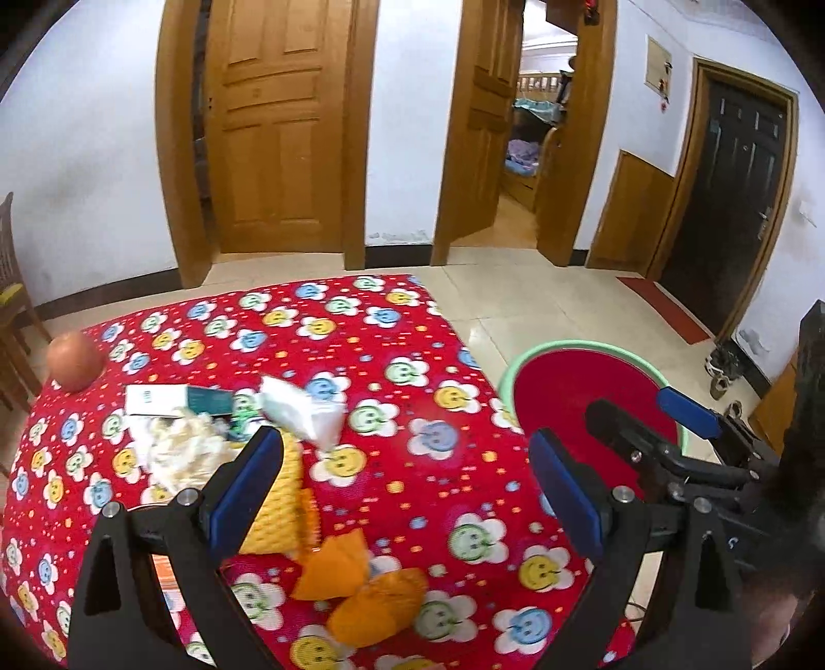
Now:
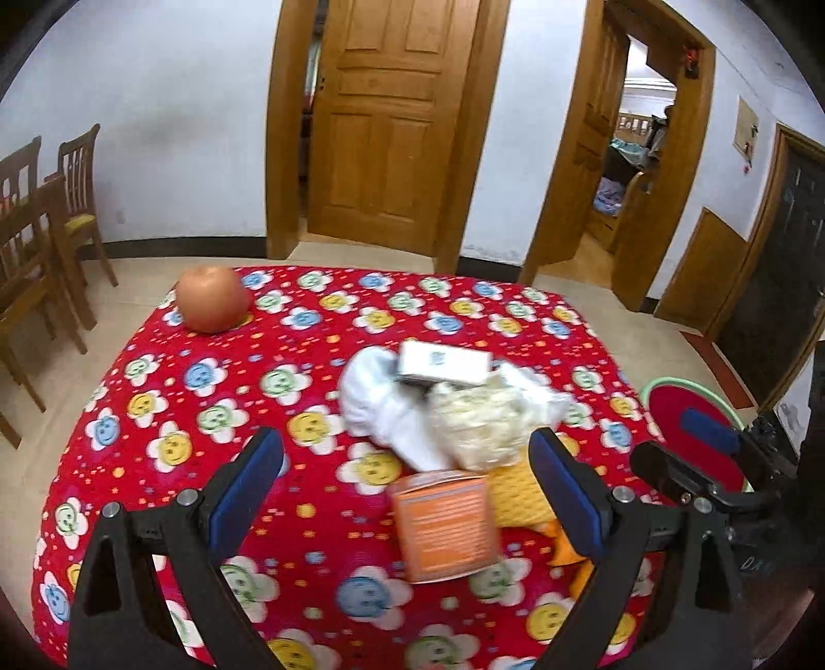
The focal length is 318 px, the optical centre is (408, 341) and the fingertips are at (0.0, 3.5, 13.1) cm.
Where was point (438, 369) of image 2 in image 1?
[148, 406]
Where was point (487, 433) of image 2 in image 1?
[165, 465]
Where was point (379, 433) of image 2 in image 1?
[143, 464]
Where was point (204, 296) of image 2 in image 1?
[63, 363]
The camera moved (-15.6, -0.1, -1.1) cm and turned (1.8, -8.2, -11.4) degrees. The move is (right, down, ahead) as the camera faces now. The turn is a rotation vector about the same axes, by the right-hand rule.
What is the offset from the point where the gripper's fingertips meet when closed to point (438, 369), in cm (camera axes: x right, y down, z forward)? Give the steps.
Same point in image 1: (148, 406)
Lens distortion: too large to triangulate
Depth by eye ≈ 17.0 cm
Right of the camera = (x − centre x) × depth ÷ focal length = (438 − 408) × 17.0 ÷ 318 = 1.6 cm
Down from the camera = (y − centre y) × depth ÷ focal length = (369 − 341) × 17.0 ÷ 318 = 1.5 cm
Offset = (right, down, depth) − fingertips = (1.6, 1.5, 17.0) − (0.0, 3.5, 13.1) = (1.6, -2.0, 3.9) cm
Is that point where the fingertips would close? no
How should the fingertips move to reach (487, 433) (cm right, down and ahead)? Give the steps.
Same point in image 1: (165, 465)
Lens distortion: too large to triangulate
Depth by eye ≈ 14.5 cm
Right of the camera ≈ 3.8 cm
Down from the camera ≈ 4.4 cm
Offset = (right, down, depth) − fingertips = (3.8, 4.4, 14.5) − (0.0, 3.5, 13.1) = (3.8, 0.9, 1.4) cm
Is that point where the fingertips would close? maybe
